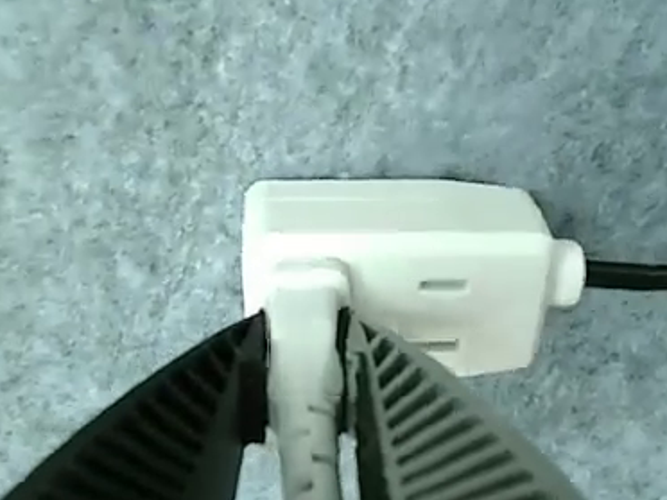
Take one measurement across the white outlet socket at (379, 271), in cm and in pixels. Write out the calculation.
True size ≈ 5.3 cm
Endpoints: (243, 261), (582, 288)
Apparent size = √((582 − 243)² + (288 − 261)²) = 340 px
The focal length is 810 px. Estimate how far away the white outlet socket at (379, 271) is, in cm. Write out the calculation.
Depth = focal length × true size / apparent size = 810 × 5.3 / 340 = 12.6 cm
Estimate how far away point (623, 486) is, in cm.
17.1
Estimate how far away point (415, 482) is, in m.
0.090
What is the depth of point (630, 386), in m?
0.155
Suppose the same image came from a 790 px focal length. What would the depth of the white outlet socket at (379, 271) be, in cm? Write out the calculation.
Depth = focal length × true size / apparent size = 790 × 5.3 / 340 = 12.3 cm
